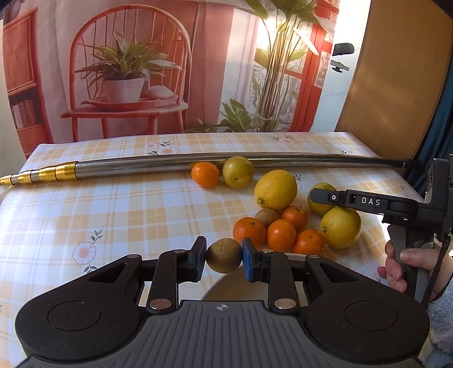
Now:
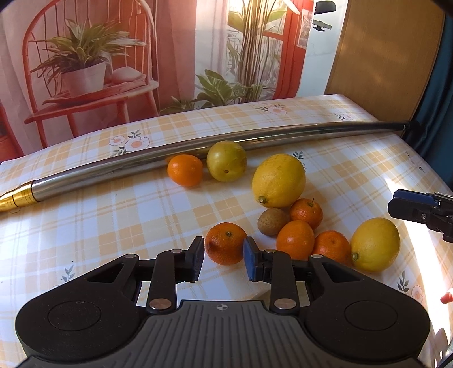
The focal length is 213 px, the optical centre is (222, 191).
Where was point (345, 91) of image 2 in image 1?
[353, 129]
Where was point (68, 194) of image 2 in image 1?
[105, 178]
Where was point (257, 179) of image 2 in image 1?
[258, 186]
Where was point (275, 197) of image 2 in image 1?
[270, 199]
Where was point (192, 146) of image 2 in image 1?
[213, 158]
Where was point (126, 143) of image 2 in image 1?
[158, 149]
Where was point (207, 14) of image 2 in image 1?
[237, 49]
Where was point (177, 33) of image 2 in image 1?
[209, 62]
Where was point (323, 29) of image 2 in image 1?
[341, 70]
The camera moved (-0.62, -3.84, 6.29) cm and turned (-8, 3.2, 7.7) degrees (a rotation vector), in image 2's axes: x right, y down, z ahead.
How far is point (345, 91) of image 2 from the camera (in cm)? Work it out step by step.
Same point in image 1: (353, 129)
Lens distortion: too large to triangulate
Estimated depth ≈ 52.8 cm
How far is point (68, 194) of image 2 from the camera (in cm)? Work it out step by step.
Same point in image 1: (105, 178)
Lens distortion: too large to triangulate
Estimated depth ≈ 21.7 cm
